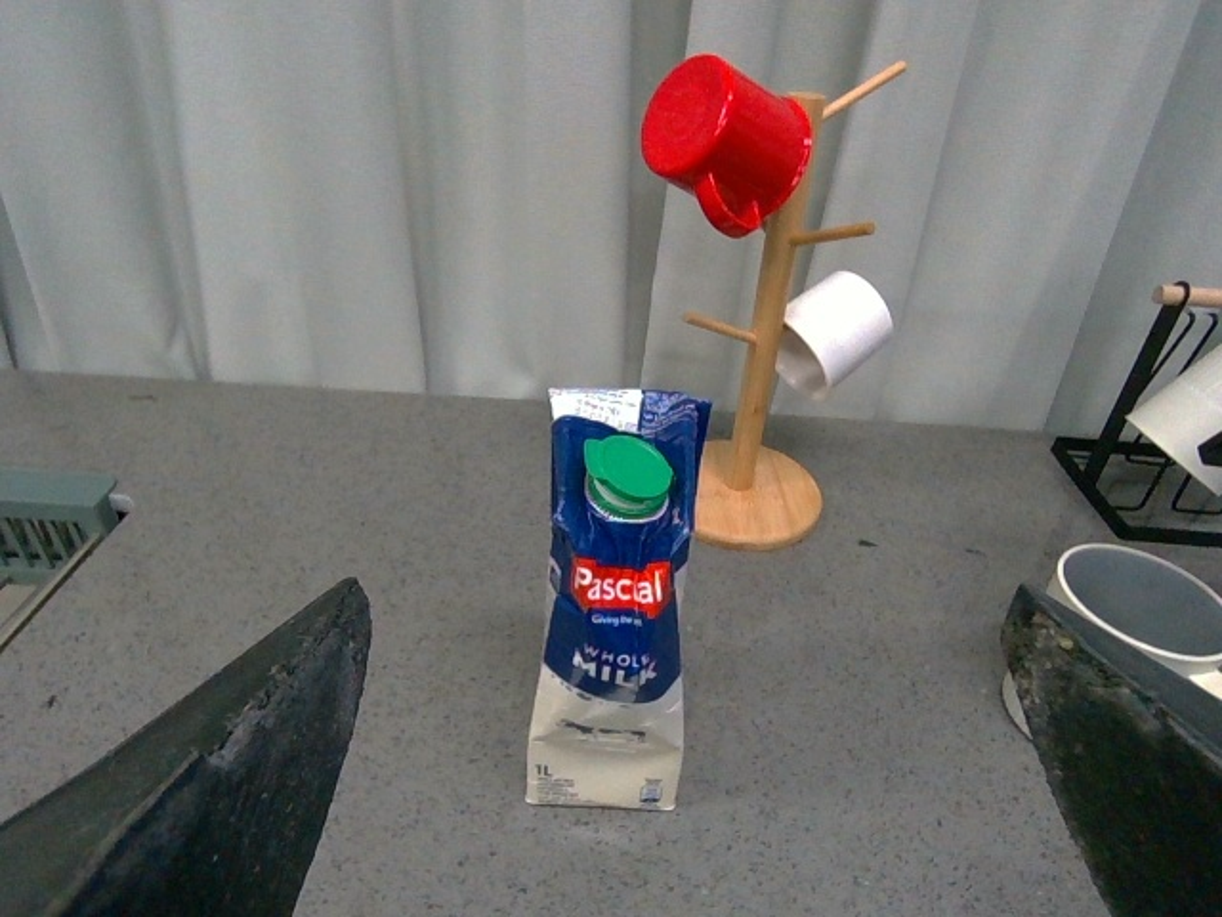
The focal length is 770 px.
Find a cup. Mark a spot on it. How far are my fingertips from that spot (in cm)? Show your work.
Where the fingertips would meet: at (688, 610), depth ≈ 10.2 cm
Cup: at (722, 138), depth ≈ 38.8 cm
Ahead = object depth − fingertip depth = 38.8 − 10.2 = 28.6 cm
Right of the fingertips ≈ 4.7 cm
Down from the fingertips ≈ -18.9 cm
Distance = √(ahead² + right² + down²) = √(28.6² + 4.7² + (-18.9)²) = 34.6 cm
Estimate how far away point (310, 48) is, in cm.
55.6
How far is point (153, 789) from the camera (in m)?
0.06
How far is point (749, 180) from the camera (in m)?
0.41
